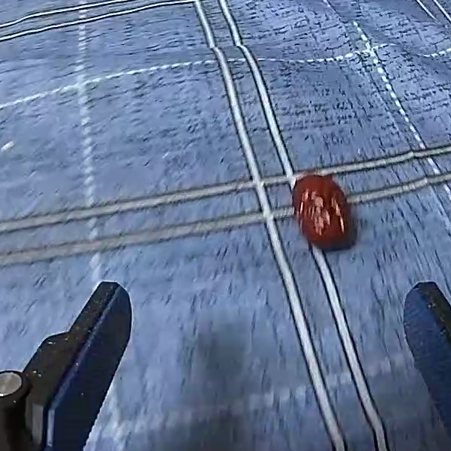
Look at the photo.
**To get the wrinkled red date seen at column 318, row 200 centred in the shot as soon as possible, should the camera turn right or left?**
Right.

**The wrinkled red date should sit in the middle of the final image. Adding canvas is not allowed, only trimming: which side, left or right?**
Left.

